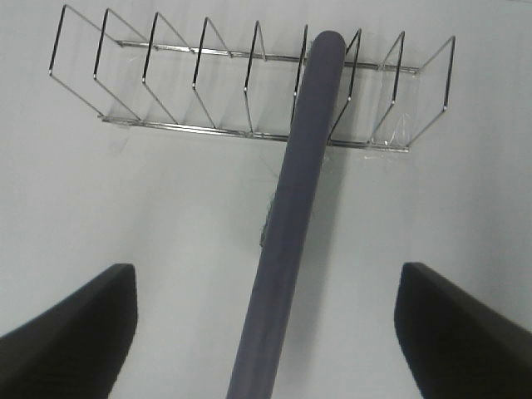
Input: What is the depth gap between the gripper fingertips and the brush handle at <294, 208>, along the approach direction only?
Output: Around 15.7 cm.
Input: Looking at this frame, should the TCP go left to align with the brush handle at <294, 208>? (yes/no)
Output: No.
